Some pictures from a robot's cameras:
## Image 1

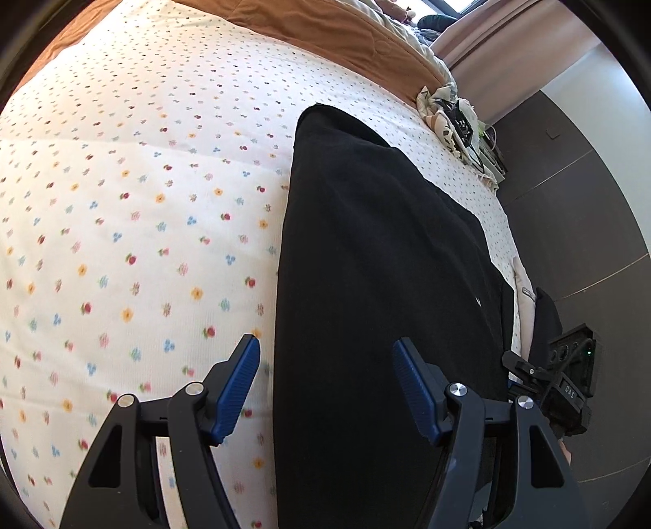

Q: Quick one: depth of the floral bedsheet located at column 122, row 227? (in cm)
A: 12.4
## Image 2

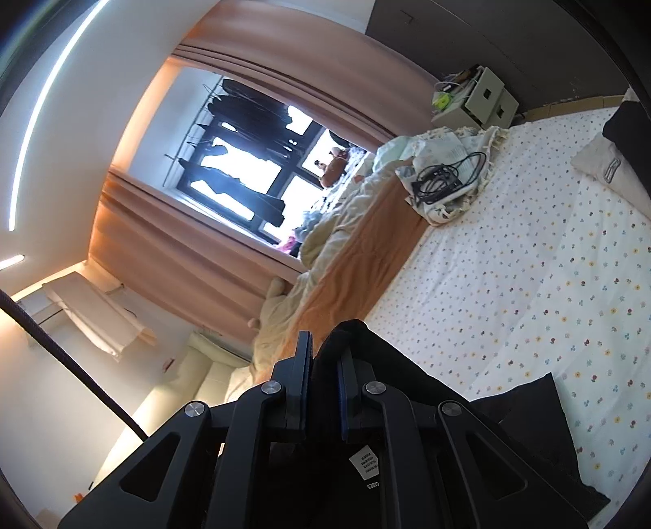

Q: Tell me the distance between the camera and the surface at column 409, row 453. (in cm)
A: 4.9
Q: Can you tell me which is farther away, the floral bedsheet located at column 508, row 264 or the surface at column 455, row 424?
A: floral bedsheet located at column 508, row 264
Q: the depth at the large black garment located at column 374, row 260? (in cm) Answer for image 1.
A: 16.7
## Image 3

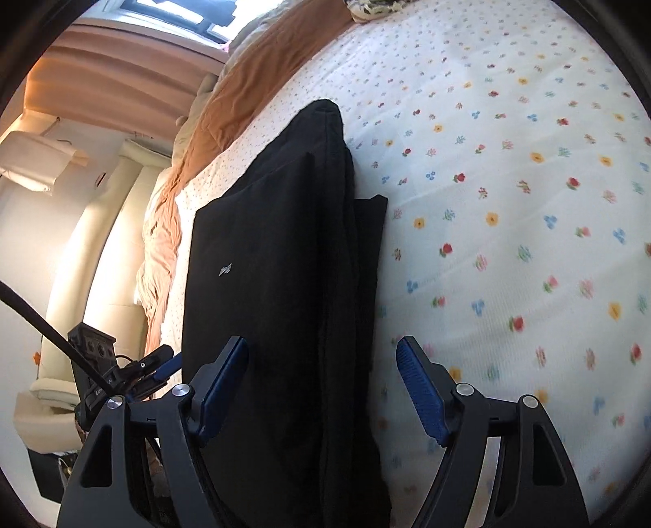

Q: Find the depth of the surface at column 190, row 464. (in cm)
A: 3.9
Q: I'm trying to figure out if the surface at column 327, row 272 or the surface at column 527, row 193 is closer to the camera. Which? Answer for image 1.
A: surface at column 327, row 272
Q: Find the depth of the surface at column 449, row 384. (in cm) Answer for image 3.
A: 7.2
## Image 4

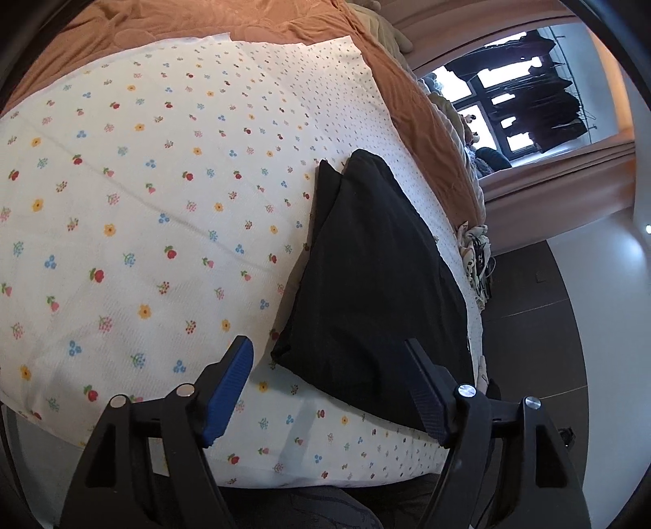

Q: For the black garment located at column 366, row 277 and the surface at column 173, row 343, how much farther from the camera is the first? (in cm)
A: 12.5
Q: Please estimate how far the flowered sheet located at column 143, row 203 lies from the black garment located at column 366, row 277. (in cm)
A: 19.0
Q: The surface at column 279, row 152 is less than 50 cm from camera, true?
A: Yep.
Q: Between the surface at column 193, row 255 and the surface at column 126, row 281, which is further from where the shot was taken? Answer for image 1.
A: surface at column 193, row 255
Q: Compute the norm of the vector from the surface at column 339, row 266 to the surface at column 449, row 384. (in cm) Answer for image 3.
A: 7.7
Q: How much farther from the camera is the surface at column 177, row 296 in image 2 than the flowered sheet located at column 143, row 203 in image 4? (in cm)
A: 110.4
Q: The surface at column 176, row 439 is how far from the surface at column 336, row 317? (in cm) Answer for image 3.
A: 8.7
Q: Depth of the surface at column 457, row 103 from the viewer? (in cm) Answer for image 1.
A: 51.9
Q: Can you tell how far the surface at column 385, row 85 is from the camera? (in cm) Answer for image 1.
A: 52.0
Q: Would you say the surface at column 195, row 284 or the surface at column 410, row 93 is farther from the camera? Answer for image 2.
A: surface at column 410, row 93
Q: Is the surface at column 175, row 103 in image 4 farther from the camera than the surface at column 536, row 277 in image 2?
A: Nope.
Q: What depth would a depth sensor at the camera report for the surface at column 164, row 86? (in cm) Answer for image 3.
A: 104.3
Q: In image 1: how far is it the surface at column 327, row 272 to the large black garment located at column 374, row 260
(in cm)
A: 3.8
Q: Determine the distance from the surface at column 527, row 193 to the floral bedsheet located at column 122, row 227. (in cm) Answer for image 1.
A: 174.8
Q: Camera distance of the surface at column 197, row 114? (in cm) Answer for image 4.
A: 14.5
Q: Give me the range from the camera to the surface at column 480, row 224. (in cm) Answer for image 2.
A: 31.2
